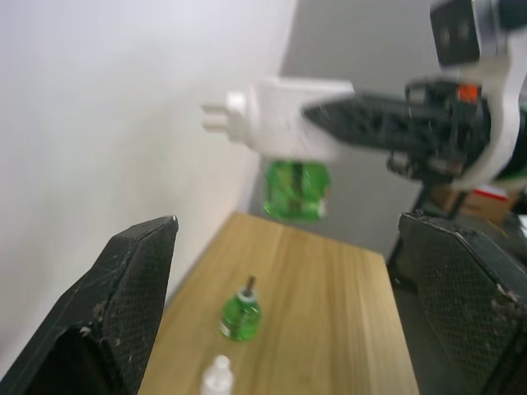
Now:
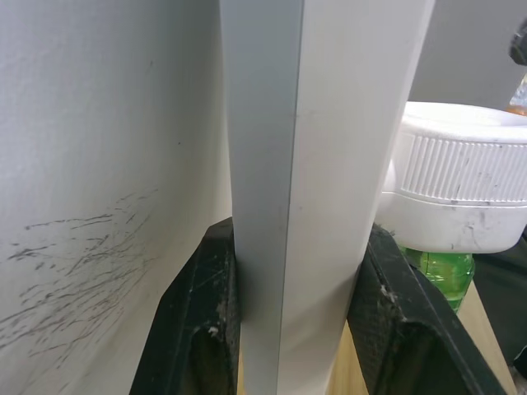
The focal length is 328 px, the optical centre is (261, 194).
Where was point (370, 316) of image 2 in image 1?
on the gripper
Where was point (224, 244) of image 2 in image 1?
on the gripper
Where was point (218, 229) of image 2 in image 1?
on the gripper
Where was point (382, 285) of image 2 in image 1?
on the gripper
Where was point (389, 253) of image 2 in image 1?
on the gripper
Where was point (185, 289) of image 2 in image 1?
on the gripper
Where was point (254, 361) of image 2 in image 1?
out of view
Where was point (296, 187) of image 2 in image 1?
out of view
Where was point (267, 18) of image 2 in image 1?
out of view
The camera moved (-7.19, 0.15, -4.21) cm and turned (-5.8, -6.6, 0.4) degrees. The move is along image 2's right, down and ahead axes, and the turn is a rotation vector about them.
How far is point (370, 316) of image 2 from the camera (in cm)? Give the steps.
Same point in image 1: it moves with the camera, so can't triangulate
Depth by eye ≈ 6.6 cm
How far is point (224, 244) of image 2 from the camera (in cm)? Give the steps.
Same point in image 1: it moves with the camera, so can't triangulate
Depth by eye ≈ 7.4 cm
